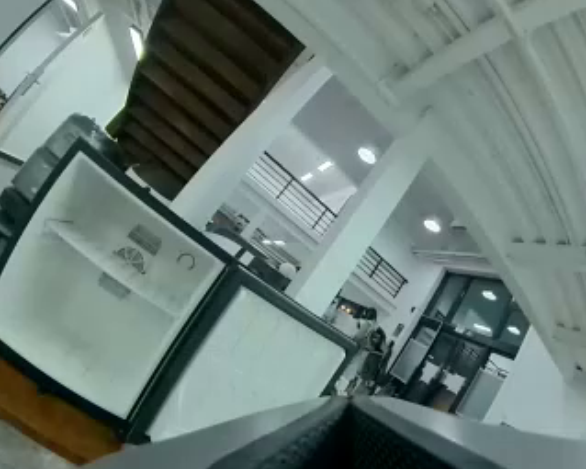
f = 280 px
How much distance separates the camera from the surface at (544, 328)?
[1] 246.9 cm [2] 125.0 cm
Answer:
[1]
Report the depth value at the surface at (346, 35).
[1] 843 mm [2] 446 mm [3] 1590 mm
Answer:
[3]
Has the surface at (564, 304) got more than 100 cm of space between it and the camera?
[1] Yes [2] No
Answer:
[1]
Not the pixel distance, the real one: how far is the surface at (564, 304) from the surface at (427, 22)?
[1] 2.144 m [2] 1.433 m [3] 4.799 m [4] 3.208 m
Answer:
[4]
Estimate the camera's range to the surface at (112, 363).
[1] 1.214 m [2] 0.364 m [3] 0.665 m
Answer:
[3]
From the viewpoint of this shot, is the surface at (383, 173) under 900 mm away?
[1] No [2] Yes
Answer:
[1]
